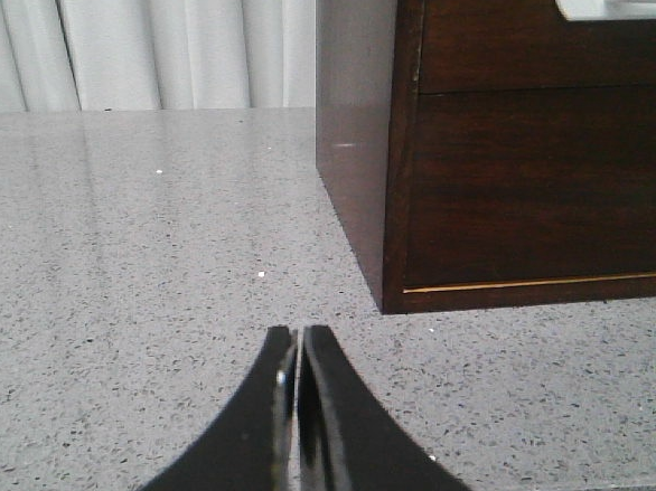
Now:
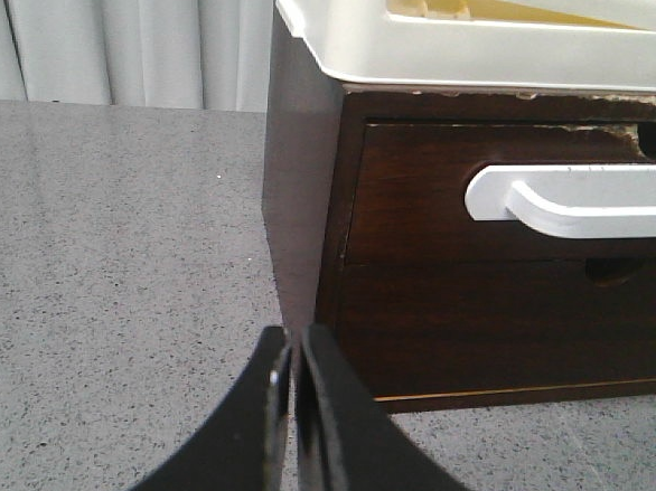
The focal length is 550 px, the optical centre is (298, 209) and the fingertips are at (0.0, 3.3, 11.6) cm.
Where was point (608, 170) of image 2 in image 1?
out of view
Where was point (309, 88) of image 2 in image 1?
out of view
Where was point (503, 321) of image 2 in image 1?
[613, 173]
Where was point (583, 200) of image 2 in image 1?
out of view
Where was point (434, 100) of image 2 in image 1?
out of view
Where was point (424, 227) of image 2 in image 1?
[509, 37]
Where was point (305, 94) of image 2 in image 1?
out of view
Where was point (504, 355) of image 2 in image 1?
[618, 222]
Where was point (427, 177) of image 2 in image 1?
out of view
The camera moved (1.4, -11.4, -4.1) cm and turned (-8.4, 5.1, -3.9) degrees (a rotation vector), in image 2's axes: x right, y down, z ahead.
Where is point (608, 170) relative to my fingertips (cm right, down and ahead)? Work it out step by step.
Match in image 1: out of view, so can't triangulate
Depth by eye ≈ 27.1 cm
Right of the camera ≈ 15.1 cm
Down from the camera ≈ -1.9 cm
From the fingertips = (right, down, depth) − fingertips = (15.1, -1.9, 27.1) − (0.0, 3.3, 11.6) = (15.1, -5.2, 15.5) cm
Between the fingers? no
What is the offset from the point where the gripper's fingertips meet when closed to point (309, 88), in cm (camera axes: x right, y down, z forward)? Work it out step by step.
Match in image 1: out of view, so can't triangulate
Depth by eye ≈ 30.6 cm
Right of the camera = (x − centre x) × depth ÷ focal length = (309 − 298) × 30.6 ÷ 550 = 0.6 cm
Down from the camera = (y − centre y) × depth ÷ focal length = (88 − 209) × 30.6 ÷ 550 = -6.7 cm
From the fingertips = (right, down, depth) − fingertips = (0.6, -6.7, 30.6) − (0.0, 3.3, 11.6) = (0.6, -10.0, 19.0) cm
Between the fingers? no
